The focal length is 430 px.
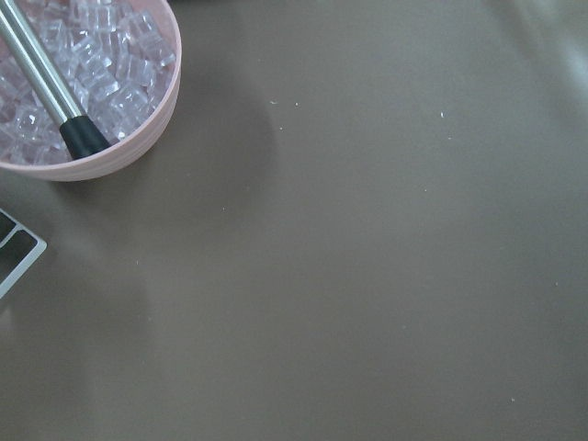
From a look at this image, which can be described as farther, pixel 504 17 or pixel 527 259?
pixel 504 17

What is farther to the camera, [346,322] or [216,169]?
[216,169]

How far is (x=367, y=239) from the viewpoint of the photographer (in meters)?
0.41

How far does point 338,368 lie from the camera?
1.235 ft

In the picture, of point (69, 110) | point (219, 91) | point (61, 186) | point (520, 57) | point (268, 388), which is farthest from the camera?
point (520, 57)

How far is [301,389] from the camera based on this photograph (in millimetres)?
369

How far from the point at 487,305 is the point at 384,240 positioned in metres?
0.11

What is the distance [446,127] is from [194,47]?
284 millimetres

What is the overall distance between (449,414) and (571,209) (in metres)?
0.25

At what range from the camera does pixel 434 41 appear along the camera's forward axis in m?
0.49

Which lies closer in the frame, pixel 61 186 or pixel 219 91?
pixel 61 186

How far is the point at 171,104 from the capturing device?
35.9cm

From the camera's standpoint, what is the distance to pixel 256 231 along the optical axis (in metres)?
0.41

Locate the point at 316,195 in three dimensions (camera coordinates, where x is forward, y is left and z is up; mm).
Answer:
(422, -22, 27)

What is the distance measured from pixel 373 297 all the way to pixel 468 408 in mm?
125

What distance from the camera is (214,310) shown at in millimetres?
382

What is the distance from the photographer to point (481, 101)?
47.0 centimetres

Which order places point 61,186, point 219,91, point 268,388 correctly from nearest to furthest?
point 268,388 < point 61,186 < point 219,91

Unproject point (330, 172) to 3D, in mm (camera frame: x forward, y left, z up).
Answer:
(430, -36, 51)

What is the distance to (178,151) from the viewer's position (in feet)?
1.39

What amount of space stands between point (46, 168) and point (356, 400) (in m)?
0.31

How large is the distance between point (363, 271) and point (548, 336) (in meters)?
0.18

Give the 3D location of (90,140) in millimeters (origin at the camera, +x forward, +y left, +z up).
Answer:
(332, 158, 64)
